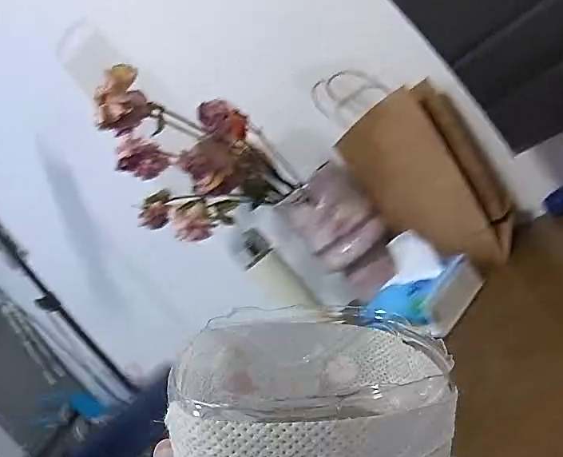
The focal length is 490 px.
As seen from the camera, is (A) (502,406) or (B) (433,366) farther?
(A) (502,406)

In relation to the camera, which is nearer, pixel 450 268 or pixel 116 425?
pixel 116 425

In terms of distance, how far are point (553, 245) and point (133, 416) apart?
545 millimetres

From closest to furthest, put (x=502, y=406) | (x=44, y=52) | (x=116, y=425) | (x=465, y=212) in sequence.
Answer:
1. (x=116, y=425)
2. (x=502, y=406)
3. (x=465, y=212)
4. (x=44, y=52)

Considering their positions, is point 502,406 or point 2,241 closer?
point 502,406

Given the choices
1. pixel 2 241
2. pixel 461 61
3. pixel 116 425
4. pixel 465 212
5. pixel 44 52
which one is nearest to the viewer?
pixel 116 425

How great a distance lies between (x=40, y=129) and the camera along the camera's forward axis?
1.350 meters

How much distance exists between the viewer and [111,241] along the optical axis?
1.462 meters

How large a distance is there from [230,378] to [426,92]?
60.7cm

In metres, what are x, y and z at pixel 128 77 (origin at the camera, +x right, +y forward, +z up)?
(-0.198, 0.602, 0.204)

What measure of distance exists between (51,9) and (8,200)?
1.052 meters

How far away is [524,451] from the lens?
0.294 meters

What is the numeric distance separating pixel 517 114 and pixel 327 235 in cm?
36.2

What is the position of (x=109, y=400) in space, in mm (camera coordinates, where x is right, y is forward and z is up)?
(-953, 2449, -900)

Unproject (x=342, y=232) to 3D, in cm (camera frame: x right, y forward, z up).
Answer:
(9.5, 76.0, -0.6)

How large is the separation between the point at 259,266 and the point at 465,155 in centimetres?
36.3

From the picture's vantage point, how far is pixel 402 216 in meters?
0.725

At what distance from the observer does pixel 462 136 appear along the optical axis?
62.5cm

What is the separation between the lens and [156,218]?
3.008ft

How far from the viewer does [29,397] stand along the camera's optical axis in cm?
250.4

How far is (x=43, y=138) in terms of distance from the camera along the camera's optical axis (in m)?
1.368

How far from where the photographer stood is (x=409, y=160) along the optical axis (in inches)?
25.99

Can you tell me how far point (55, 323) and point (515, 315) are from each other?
8.046ft
